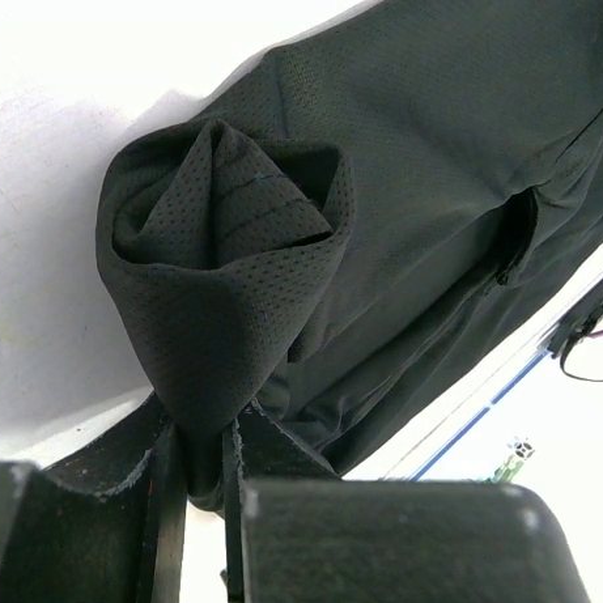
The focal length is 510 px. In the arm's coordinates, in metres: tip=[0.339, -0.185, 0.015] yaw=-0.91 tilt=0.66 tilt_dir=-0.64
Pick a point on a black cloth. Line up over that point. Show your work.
Black cloth: pixel (319, 247)
Spot straight below the gripper: (199, 367)
Error right in the image ≈ 0.007 m
Error up in the image ≈ 0.058 m
Image right, in the arm's axes = (cos(yaw), sin(yaw)) = (cos(-0.91), sin(-0.91)) = (0.614, -0.790)
Image up, in the arm's axes = (-sin(yaw), cos(yaw)) = (0.790, 0.614)
Move = error right · image right + error up · image up = 0.007 · (0.614, -0.790) + 0.058 · (0.790, 0.614) = (0.050, 0.030) m
Target = tip + move = (0.339, -0.185) + (0.050, 0.030) = (0.389, -0.155) m
Distance to move = √(0.050² + 0.030²) = 0.058 m
Lined up already (within 0.02 m)? 0.058 ≥ 0.02, so no
